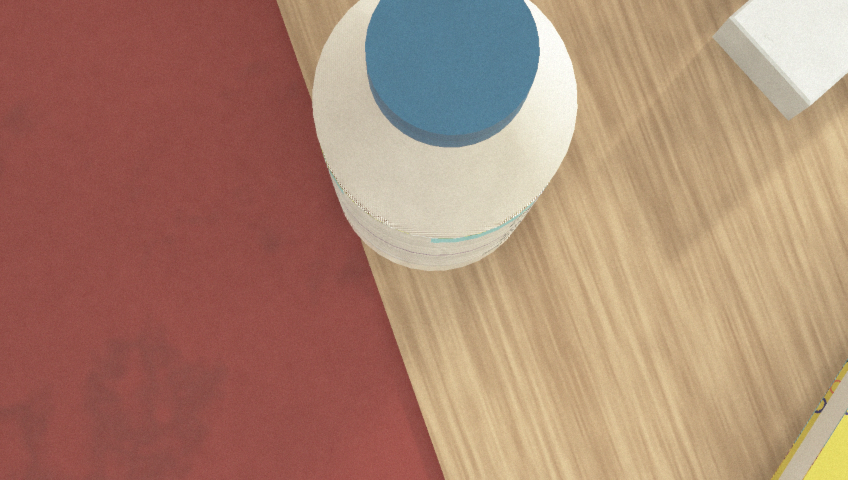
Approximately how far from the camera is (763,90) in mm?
387

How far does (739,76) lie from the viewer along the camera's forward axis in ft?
1.278

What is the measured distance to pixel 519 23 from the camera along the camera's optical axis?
0.804 feet

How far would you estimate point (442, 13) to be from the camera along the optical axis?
0.804 feet

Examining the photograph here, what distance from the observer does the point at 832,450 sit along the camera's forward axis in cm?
35.2

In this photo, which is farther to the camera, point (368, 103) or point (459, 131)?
point (368, 103)

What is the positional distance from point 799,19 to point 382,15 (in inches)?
6.42

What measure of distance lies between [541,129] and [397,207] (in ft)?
0.106

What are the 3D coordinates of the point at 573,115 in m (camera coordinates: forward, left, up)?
(0.286, -0.030, 0.025)

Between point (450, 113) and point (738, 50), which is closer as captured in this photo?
point (450, 113)

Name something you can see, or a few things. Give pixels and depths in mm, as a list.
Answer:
- bottle (442, 123): 243 mm

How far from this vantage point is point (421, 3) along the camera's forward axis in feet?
0.804

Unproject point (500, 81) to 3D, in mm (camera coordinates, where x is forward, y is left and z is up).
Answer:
(244, -13, 27)

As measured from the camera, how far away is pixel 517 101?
9.59 inches

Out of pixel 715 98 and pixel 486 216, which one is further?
pixel 715 98

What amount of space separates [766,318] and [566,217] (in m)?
0.060

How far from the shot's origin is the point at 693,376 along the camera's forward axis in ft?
1.250

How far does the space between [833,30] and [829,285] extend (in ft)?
0.224
